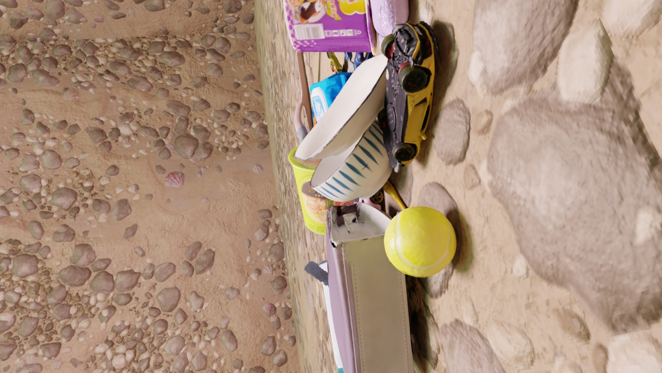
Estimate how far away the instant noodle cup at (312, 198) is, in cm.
73.1
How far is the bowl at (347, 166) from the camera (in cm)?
59.6
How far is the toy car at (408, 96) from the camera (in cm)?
47.0
